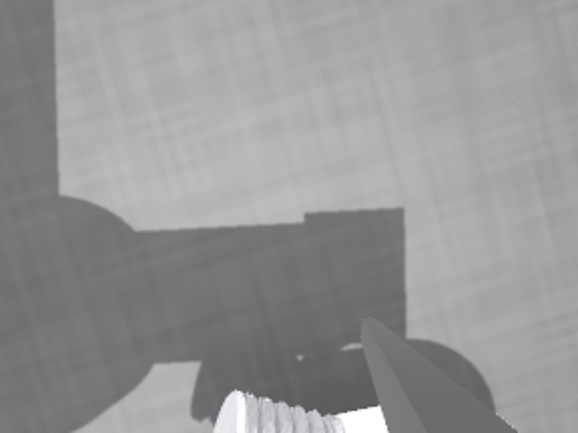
Question for the scene: gripper goes 2 cm ahead in its facing direction — is pixel column 89, row 9 still beyond it? Write 1 for yes and 0 for no.
Answer: 1
left/right + up/down from the gripper axis to pixel column 89, row 9
(Unit: centimetres) No need to be exact.
Answer: 1 cm to the left, 6 cm up
